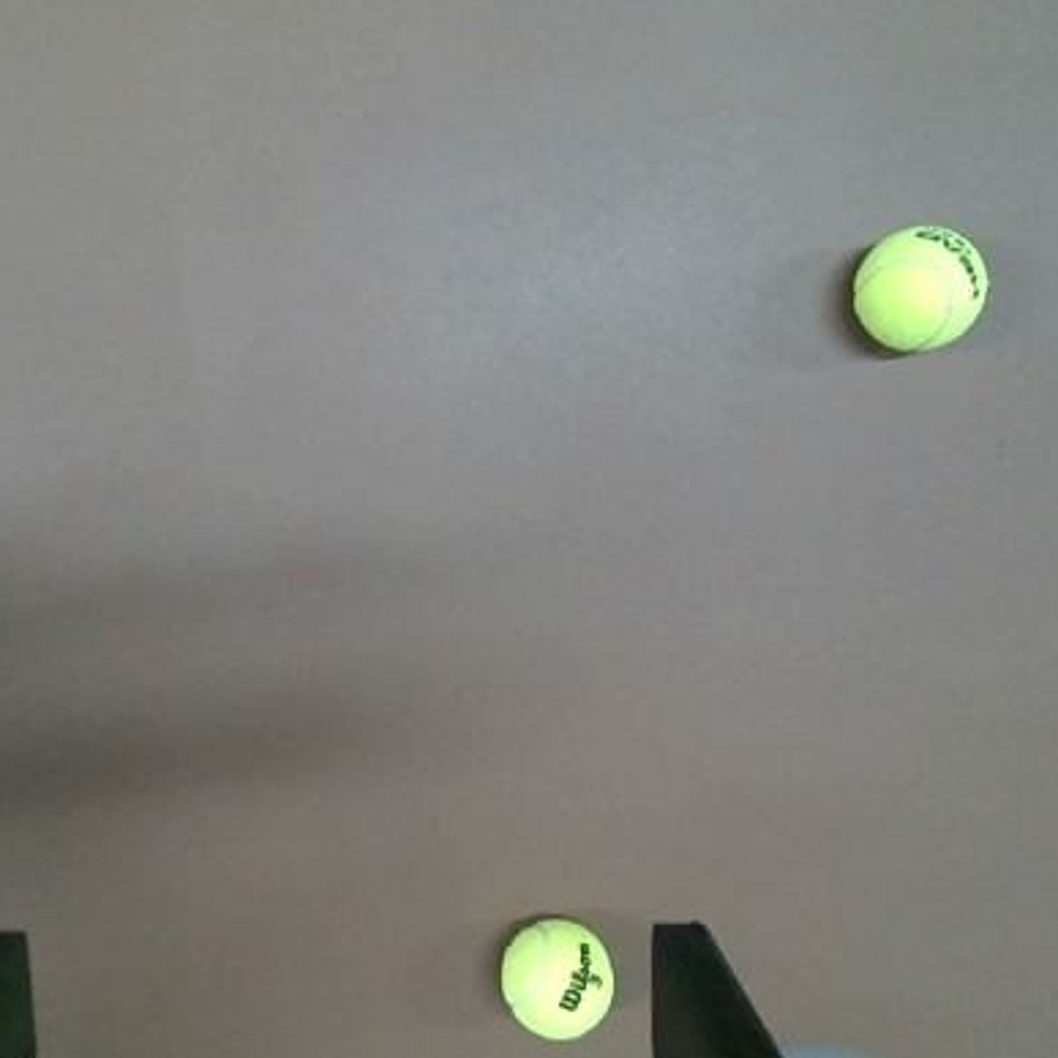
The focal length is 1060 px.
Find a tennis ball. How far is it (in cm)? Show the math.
Pixel: (925, 274)
Edge pixels: (921, 227), (921, 350)
Apparent size = 350 - 227 = 123 px
Actual size ≈ 6.6 cm
Depth = focal length × actual size / apparent size = 1060 × 6.6 / 123 = 56.9 cm
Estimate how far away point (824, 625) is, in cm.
64.8
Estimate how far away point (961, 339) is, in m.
0.62
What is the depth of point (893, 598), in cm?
64.4
